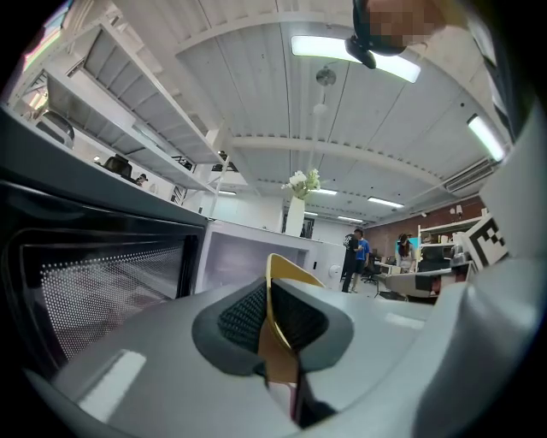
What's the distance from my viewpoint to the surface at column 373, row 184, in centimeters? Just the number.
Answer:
285.2
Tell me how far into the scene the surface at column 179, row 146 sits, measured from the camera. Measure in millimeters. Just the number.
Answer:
1318
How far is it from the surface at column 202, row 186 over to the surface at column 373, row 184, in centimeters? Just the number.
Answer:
387.2
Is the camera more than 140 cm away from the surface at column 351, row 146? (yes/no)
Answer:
yes
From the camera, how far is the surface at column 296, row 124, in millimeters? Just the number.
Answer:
1907
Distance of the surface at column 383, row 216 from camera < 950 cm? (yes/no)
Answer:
yes
